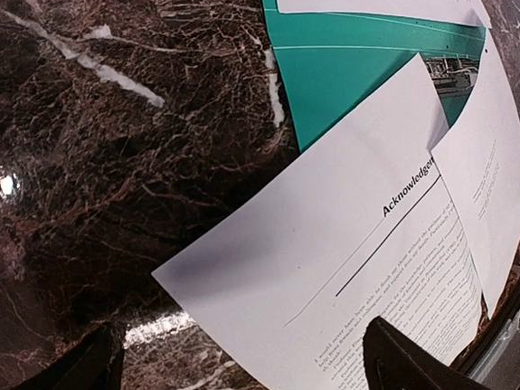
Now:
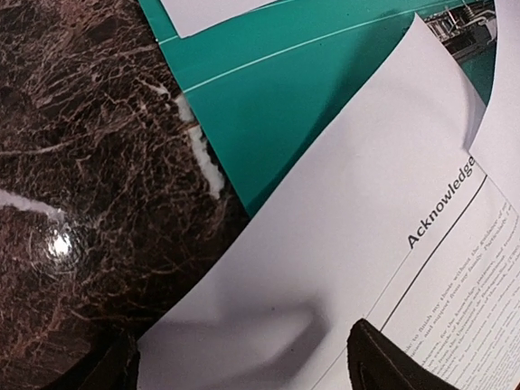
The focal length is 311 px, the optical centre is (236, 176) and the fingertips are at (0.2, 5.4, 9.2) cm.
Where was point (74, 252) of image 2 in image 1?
[163, 134]
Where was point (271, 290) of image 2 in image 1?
[297, 214]
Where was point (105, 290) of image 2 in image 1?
[178, 172]
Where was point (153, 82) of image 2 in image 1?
[252, 34]
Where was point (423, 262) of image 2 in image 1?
[390, 230]
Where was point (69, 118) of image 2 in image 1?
[186, 33]
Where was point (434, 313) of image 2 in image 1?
[392, 275]
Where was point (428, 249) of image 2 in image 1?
[394, 221]
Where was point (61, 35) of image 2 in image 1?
out of view
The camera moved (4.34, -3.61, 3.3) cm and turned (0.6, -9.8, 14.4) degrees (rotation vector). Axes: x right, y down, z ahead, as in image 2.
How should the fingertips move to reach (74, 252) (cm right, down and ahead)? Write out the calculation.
Same point in image 1: (163, 134)
Lens distortion: too large to triangulate
Depth ≈ 9.4 cm
Right of the camera ≈ -5.5 cm
Down from the camera ≈ 2.6 cm
Offset = (right, down, depth) - fingertips = (-5.5, 2.6, 9.4) - (0.2, 5.4, 9.2) = (-5.7, -2.8, 0.2) cm
If I closed now, would that point be between the fingertips? no
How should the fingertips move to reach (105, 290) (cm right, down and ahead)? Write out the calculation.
Same point in image 1: (178, 172)
Lens distortion: too large to triangulate
Depth ≈ 9.5 cm
Right of the camera ≈ -4.5 cm
Down from the camera ≈ 3.9 cm
Offset = (right, down, depth) - fingertips = (-4.5, 3.9, 9.5) - (0.2, 5.4, 9.2) = (-4.7, -1.5, 0.3) cm
If I closed now, would that point be between the fingertips? maybe
